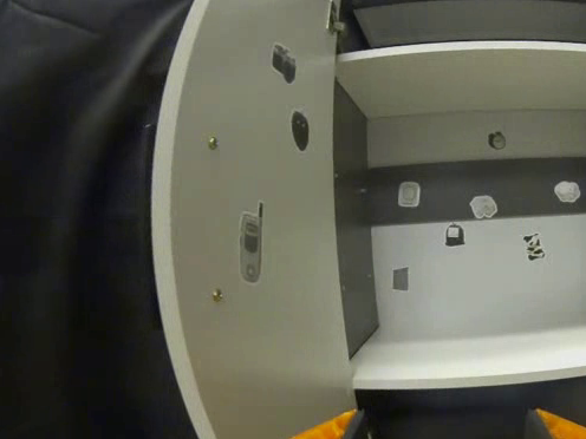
Q1. Verify: the spot at pixel (x=397, y=362) has smaller depth from the camera than the spot at pixel (x=235, y=344).
A1. no

Q2. Verify: the spot at pixel (x=559, y=286) has smaller depth from the camera than the spot at pixel (x=323, y=1).
A2. no

Q3. The spot at pixel (x=388, y=210) — depth? [centimetres] A rough figure will do. Digits only.
A3. 67

Q4. For this image, determine the depth of the spot at pixel (x=557, y=274). [centimetres] A rough figure will do. Digits only.
A4. 53

Q5. Looking at this photo, what's the depth of the spot at pixel (x=399, y=216)? [centimetres] A rough figure will do. Digits only.
A5. 66

Q6. what's the real distance the spot at pixel (x=235, y=344) to the spot at pixel (x=557, y=274)
[centimetres] A rough figure will do. Digits only.
A6. 59

Q7. Please estimate how far the spot at pixel (x=399, y=216) lies from the spot at pixel (x=397, y=362). [centimetres] A rough figure will do. Digits only.
A7. 32

